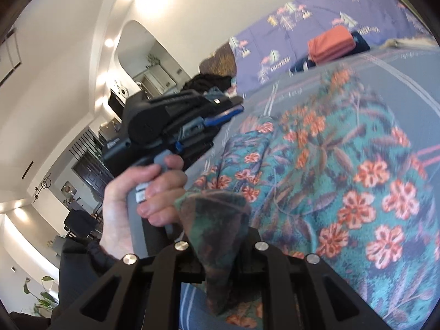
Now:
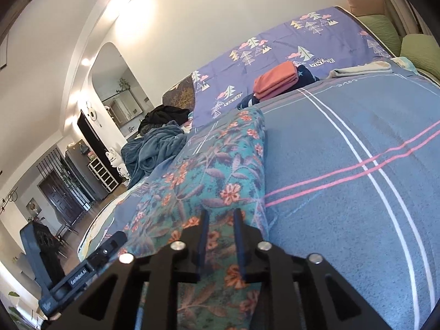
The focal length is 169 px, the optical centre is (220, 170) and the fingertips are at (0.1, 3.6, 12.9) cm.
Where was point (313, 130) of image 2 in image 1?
[406, 99]
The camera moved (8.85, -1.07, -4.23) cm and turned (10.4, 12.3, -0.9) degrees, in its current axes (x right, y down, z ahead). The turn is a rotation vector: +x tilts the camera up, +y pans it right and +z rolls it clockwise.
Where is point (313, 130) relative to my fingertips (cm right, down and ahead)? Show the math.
In image 1: (406, 99)
Lens distortion: too large to triangulate
Depth by eye ≈ 19.5 cm
Right of the camera ≈ 12.4 cm
Down from the camera ≈ -5.3 cm
Offset = (right, down, depth) − fingertips = (12.4, -5.3, 19.5) − (0.1, 3.6, 12.9) = (12.3, -8.9, 6.6) cm
Is that point where the fingertips would close? no
